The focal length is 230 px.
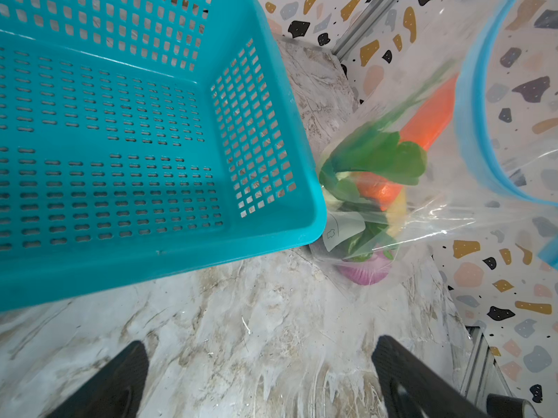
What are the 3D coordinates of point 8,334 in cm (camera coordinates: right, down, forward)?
(-17.9, 7.7, 13.7)

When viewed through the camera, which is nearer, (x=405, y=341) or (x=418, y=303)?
(x=405, y=341)

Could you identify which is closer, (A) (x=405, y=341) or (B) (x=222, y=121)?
(B) (x=222, y=121)

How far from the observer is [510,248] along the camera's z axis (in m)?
0.532

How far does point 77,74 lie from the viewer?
0.712 feet

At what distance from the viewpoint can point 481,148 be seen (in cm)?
11.6

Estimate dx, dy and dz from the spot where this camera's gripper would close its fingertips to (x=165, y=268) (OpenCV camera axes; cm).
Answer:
(-5.0, -2.6, 2.4)

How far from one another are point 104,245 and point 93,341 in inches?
2.68

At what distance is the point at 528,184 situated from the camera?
1.641 ft

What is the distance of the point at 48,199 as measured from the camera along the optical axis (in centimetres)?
17.1

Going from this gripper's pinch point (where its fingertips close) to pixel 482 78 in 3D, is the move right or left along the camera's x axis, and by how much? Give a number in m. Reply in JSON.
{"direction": "right", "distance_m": 0.099}

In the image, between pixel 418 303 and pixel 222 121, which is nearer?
pixel 222 121

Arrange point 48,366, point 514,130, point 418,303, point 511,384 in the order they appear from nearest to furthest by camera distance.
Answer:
point 48,366, point 418,303, point 514,130, point 511,384

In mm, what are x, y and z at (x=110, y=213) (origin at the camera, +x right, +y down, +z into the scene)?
(-147, 4, 193)

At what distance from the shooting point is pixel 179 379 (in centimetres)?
18.6

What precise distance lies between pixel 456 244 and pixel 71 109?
29.00 inches

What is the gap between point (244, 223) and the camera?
0.259 meters

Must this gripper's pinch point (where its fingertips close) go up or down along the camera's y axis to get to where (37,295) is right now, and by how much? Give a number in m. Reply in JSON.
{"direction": "up", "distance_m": 0.023}

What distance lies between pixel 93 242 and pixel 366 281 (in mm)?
313

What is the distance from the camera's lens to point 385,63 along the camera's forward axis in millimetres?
607

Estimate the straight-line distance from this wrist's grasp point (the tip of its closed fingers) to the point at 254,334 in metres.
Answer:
0.165

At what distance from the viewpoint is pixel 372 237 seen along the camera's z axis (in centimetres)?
21.8

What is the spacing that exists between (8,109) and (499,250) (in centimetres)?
79.6

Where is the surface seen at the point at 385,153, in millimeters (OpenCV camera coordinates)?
(72, -35, 169)

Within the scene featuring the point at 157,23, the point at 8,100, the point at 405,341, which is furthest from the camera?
the point at 405,341

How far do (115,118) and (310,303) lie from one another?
29.2 centimetres

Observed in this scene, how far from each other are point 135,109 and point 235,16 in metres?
0.143
